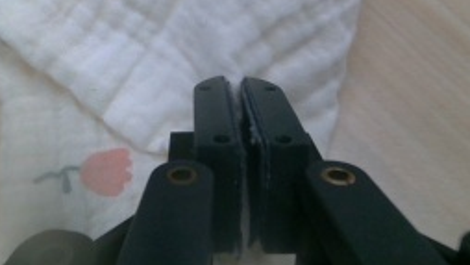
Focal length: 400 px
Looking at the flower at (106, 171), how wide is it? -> 12mm
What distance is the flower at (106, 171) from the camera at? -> 94mm
